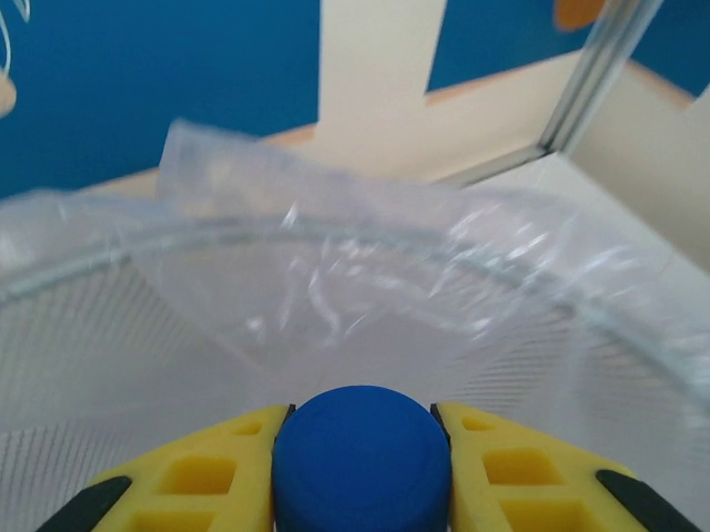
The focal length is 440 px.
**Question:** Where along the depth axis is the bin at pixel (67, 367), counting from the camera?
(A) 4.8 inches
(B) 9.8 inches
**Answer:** (A) 4.8 inches

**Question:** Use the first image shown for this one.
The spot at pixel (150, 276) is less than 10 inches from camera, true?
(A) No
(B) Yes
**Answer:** (B) Yes

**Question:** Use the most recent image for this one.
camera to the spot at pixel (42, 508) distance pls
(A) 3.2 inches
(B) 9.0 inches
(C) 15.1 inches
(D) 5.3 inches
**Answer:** (D) 5.3 inches

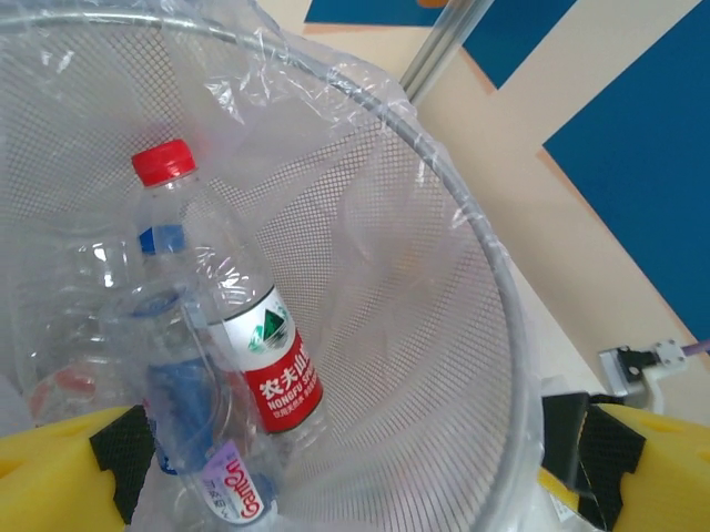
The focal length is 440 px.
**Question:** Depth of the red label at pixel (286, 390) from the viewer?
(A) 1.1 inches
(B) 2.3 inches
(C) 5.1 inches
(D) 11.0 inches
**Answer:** (D) 11.0 inches

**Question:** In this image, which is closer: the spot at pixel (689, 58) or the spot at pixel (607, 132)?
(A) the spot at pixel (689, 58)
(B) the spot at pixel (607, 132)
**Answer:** (A) the spot at pixel (689, 58)

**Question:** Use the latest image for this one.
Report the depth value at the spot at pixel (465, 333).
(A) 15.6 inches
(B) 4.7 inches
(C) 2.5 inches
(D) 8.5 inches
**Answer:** (D) 8.5 inches

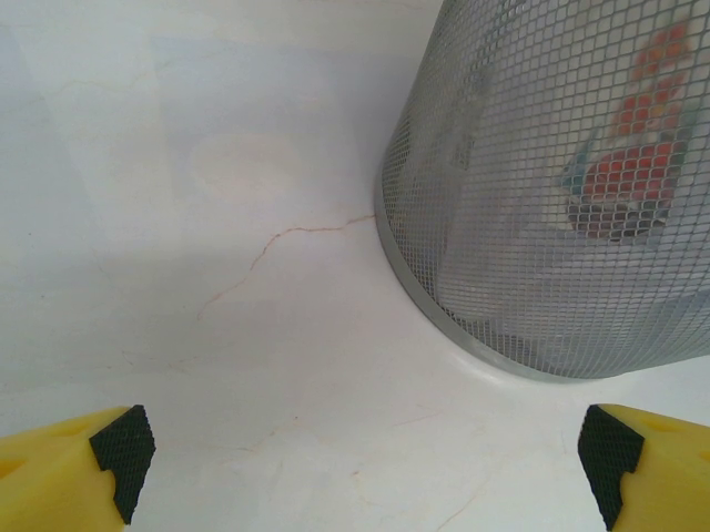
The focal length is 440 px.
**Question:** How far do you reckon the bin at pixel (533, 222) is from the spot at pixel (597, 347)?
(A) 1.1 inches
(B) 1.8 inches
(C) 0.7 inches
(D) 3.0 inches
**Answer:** (D) 3.0 inches

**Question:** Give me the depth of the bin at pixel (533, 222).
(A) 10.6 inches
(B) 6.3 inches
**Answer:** (B) 6.3 inches

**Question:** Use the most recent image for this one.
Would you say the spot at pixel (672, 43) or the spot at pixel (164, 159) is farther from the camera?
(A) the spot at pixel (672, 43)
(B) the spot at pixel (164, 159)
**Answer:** (B) the spot at pixel (164, 159)

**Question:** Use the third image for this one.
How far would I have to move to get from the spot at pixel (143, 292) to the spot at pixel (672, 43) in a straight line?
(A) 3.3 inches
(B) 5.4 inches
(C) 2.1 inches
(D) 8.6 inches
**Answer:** (D) 8.6 inches

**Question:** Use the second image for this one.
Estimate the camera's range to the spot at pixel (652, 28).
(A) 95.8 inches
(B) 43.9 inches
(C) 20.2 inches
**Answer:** (C) 20.2 inches

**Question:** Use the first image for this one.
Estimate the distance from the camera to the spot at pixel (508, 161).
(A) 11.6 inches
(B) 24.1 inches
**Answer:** (B) 24.1 inches

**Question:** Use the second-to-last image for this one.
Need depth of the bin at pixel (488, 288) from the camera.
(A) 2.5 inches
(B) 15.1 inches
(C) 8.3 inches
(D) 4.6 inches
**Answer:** (C) 8.3 inches

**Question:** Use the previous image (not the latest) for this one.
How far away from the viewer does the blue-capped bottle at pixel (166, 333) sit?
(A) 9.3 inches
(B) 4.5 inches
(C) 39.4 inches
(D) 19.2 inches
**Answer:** (A) 9.3 inches

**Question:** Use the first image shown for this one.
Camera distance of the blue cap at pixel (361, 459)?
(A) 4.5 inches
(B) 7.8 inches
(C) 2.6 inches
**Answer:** (C) 2.6 inches

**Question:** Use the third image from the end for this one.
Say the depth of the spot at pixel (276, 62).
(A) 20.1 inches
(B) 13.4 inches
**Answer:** (B) 13.4 inches

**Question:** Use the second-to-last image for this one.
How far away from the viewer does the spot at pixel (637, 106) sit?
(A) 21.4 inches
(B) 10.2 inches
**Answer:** (A) 21.4 inches

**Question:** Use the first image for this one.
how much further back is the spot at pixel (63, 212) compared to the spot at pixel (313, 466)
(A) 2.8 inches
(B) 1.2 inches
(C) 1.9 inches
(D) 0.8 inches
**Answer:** (C) 1.9 inches

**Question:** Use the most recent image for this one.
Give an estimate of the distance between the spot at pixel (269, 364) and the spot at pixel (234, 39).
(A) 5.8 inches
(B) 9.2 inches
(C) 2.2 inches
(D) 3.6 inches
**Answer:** (B) 9.2 inches

